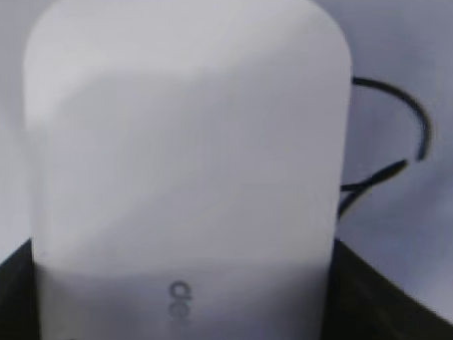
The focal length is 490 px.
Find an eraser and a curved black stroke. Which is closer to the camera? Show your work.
Eraser: at (186, 187), depth ~ 9.3 cm
Curved black stroke: at (426, 127), depth ~ 14.6 cm
Depths: 9.3 < 14.6
Answer: eraser
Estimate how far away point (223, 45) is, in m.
0.09
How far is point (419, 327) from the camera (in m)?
0.08
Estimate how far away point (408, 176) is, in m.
0.15
